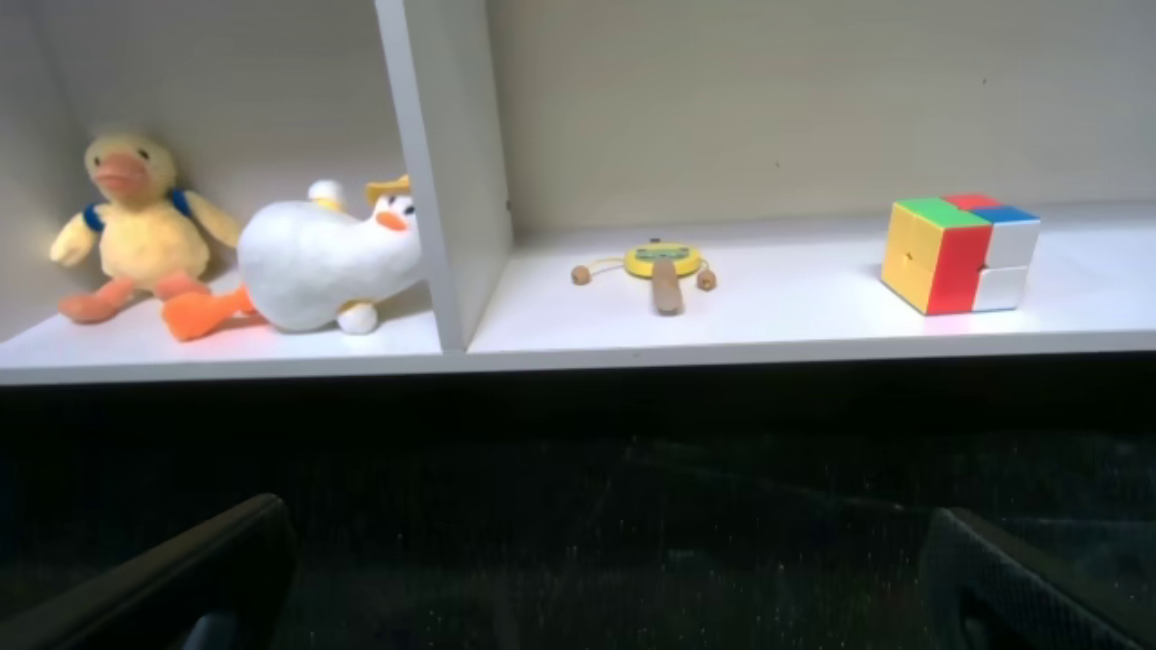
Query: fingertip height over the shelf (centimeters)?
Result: The tips are 8.6 cm up.
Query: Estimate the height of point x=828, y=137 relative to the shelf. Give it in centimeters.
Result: Its height is 6.2 cm.
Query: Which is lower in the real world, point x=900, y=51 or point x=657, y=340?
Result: Point x=657, y=340 is lower.
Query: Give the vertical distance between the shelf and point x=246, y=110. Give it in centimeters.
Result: It's 11.3 cm up.
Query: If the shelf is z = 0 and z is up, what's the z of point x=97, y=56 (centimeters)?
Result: It's 15.6 cm up.
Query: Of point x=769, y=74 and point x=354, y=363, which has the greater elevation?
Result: It's point x=769, y=74.
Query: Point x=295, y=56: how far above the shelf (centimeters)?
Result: Its height is 14.6 cm.
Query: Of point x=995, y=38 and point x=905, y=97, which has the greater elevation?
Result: Point x=995, y=38 is higher.
